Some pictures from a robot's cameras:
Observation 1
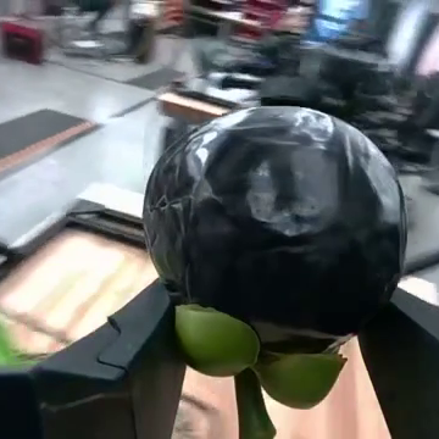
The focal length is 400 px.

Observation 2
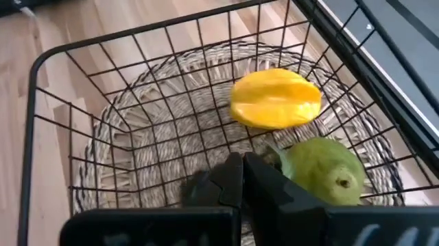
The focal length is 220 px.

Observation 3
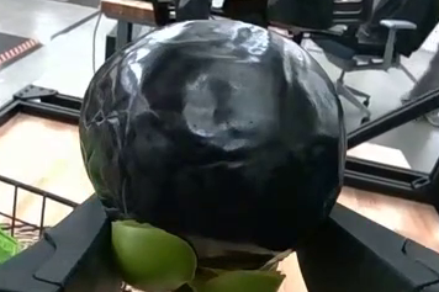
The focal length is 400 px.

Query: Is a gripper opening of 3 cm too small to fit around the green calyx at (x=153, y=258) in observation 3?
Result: No.
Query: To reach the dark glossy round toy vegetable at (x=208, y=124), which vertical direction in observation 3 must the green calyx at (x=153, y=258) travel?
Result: up
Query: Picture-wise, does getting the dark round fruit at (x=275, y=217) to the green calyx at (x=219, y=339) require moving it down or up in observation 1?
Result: down
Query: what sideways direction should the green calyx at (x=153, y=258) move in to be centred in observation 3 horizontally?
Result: right
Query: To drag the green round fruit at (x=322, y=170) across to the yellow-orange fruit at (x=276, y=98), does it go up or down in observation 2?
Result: up
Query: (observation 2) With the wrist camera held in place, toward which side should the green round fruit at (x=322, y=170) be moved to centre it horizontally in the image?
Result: left
